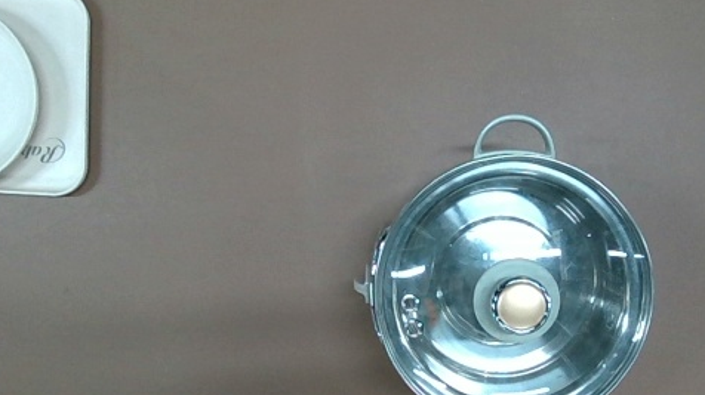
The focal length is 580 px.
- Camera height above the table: 62.2 centimeters
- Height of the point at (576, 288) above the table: 5.3 centimeters
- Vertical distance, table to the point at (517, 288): 17.5 centimeters
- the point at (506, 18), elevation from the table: 0.0 centimeters
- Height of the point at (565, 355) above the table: 6.0 centimeters
